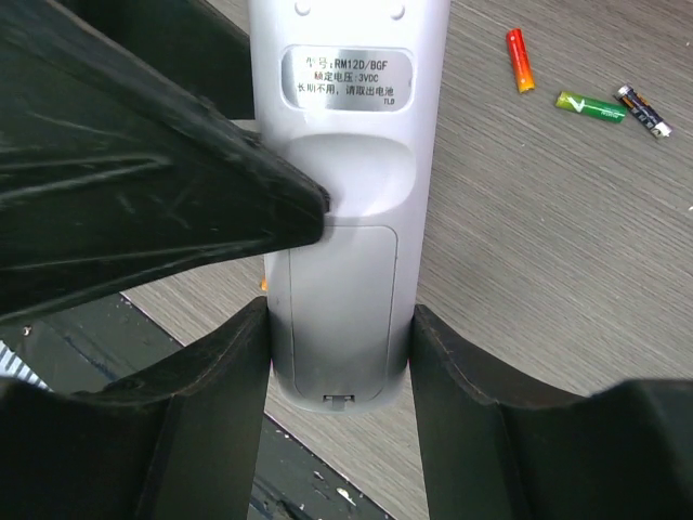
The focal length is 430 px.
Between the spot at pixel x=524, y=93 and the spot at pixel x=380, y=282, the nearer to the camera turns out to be the spot at pixel x=380, y=282.
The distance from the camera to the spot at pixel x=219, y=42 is 5.6in.
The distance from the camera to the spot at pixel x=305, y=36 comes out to 3.3in.
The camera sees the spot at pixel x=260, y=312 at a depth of 5.0in.
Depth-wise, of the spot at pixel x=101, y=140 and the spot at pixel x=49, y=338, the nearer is the spot at pixel x=101, y=140.
